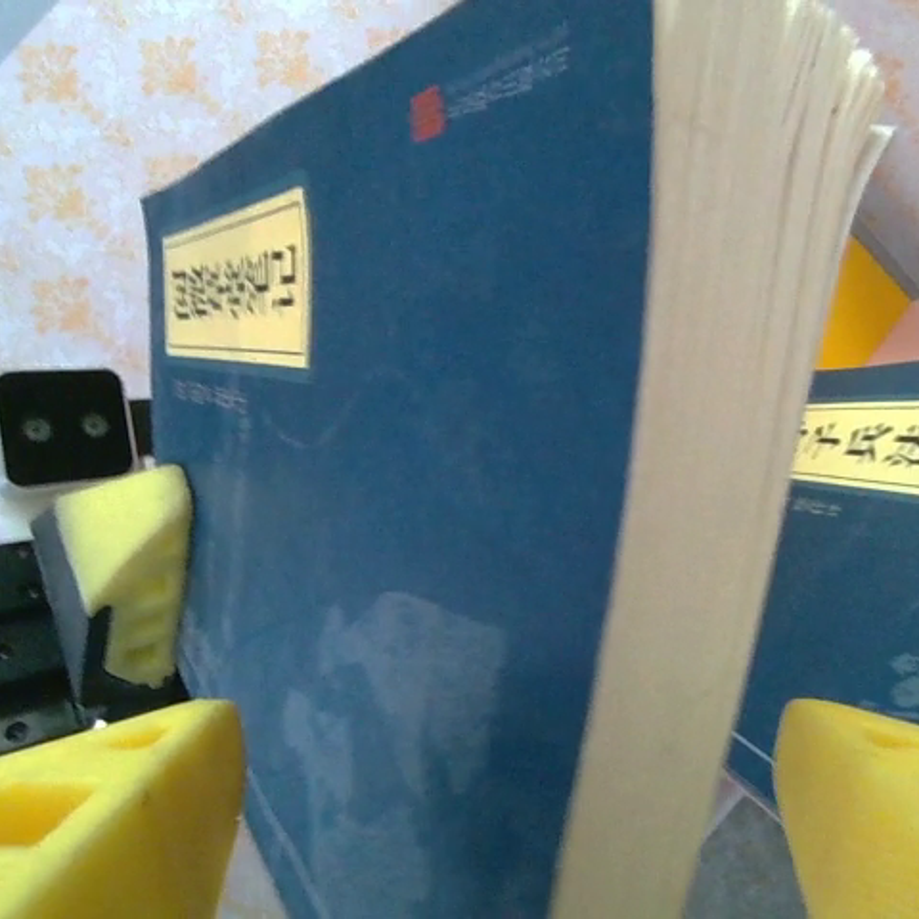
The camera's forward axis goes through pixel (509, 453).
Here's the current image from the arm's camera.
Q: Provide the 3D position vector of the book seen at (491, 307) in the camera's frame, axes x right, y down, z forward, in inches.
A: (-0.1, -0.6, 3.1)
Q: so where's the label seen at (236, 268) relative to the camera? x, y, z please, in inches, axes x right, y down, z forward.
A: (-2.1, -1.4, 5.8)
